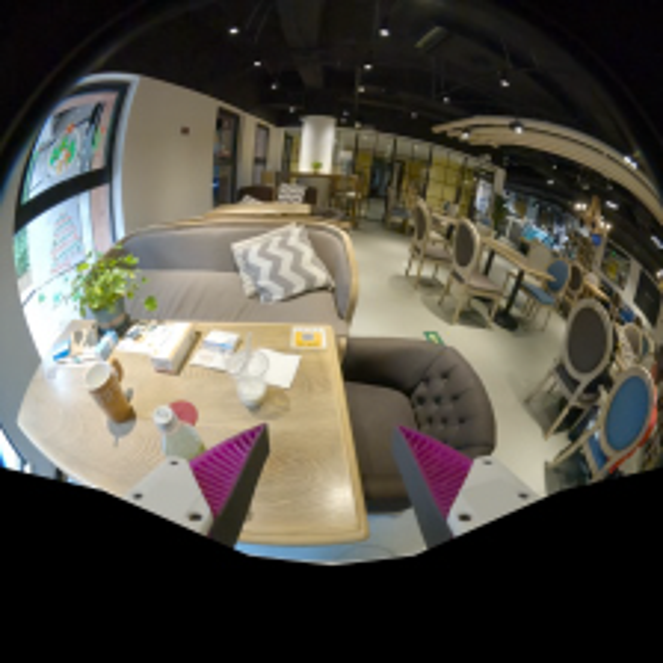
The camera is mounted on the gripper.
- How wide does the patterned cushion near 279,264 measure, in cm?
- 46.1 centimetres
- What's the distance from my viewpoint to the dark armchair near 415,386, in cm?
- 92.8 centimetres
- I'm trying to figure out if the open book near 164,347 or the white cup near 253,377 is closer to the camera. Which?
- The white cup
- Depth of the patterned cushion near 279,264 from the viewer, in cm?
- 133.0 centimetres
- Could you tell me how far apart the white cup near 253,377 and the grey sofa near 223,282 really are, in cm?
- 113.2 centimetres
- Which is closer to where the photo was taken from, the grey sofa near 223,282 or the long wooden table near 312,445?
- The long wooden table
